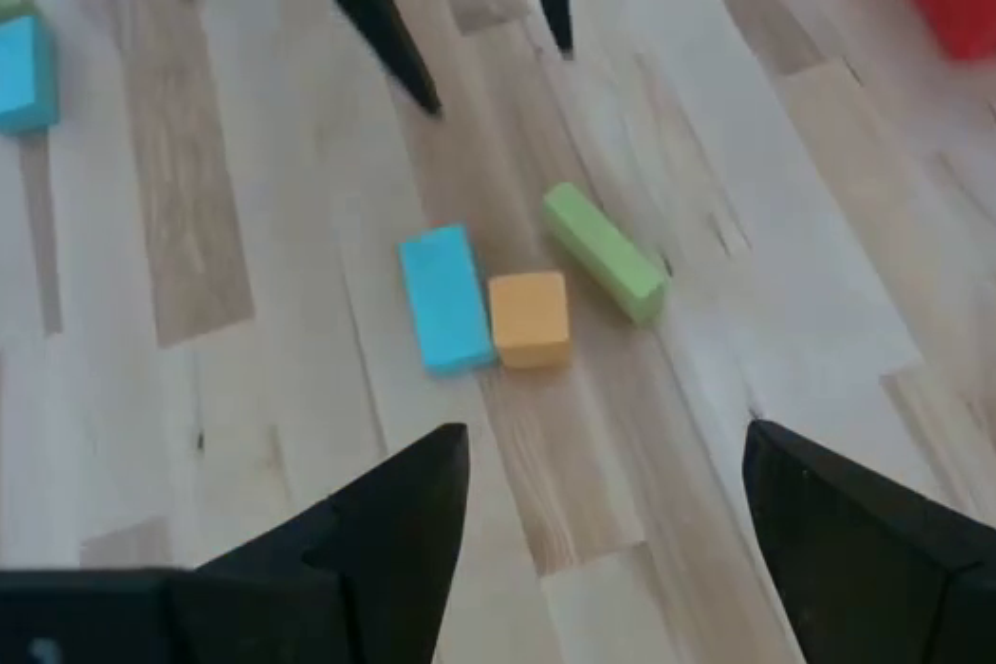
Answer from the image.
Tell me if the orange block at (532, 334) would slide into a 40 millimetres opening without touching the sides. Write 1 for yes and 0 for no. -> 1
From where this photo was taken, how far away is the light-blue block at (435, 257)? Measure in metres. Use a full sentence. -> The light-blue block at (435, 257) appears at a camera distance of 0.259 metres.
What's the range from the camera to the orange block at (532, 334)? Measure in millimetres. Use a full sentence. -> Measured from the camera, the orange block at (532, 334) is 230 millimetres away.
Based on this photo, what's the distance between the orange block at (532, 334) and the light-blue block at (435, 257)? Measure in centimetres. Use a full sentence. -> The distance of the orange block at (532, 334) from the light-blue block at (435, 257) is about 6.1 centimetres.
